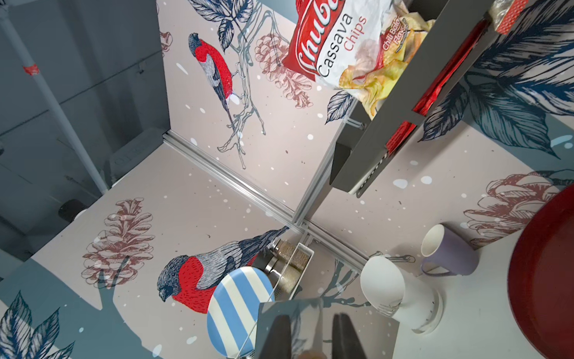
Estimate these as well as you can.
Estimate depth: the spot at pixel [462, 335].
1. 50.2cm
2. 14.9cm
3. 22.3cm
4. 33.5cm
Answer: 1.
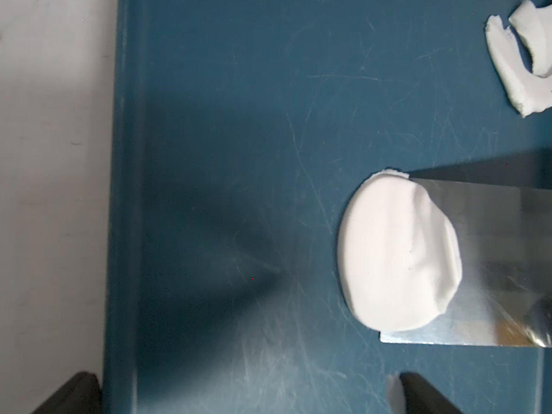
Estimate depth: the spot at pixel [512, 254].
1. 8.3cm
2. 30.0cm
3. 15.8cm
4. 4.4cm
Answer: 3.
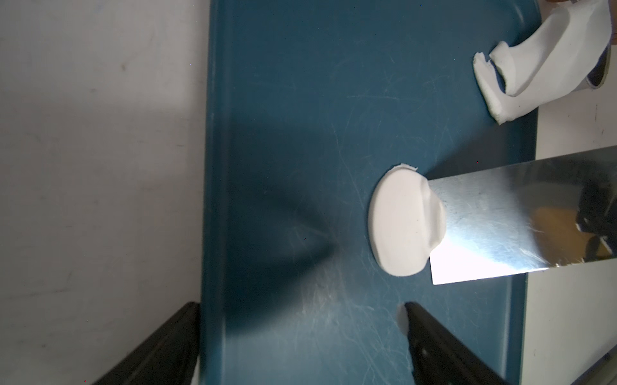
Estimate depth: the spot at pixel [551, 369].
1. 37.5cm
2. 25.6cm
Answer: 2.
